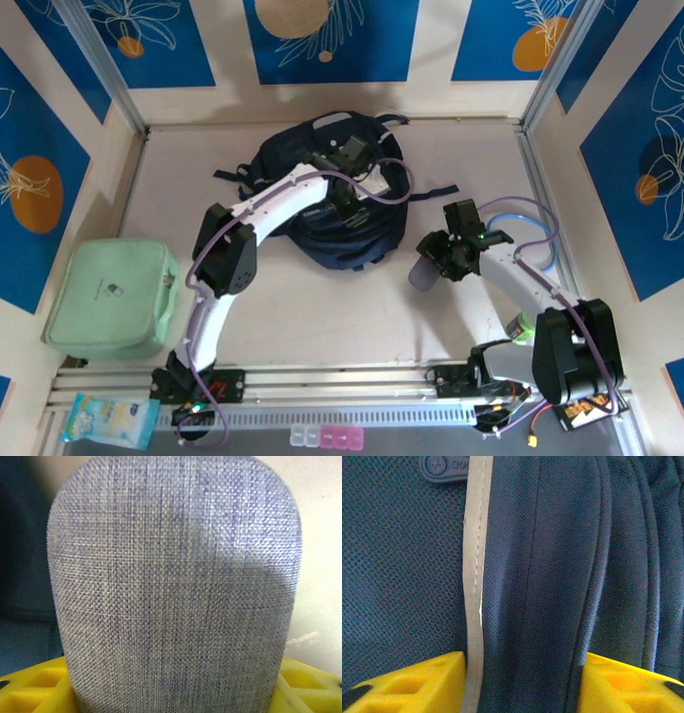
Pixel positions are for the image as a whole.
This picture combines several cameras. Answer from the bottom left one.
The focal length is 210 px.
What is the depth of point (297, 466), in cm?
10.0
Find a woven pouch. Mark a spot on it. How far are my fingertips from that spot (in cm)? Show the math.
Where the fingertips would meet: pixel (172, 659), depth ≈ 9.4 cm
Woven pouch: pixel (171, 590), depth ≈ 4.9 cm
Forward = object depth − fingertip depth = 4.9 − 9.4 = -4.5 cm
Right of the fingertips ≈ -0.1 cm
Down from the fingertips ≈ -3.3 cm
Total distance = √(forward² + right² + down²) = √((-4.5)² + (-0.1)² + (-3.3)²) = 5.6 cm
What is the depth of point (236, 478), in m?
0.05
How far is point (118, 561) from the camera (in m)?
0.05
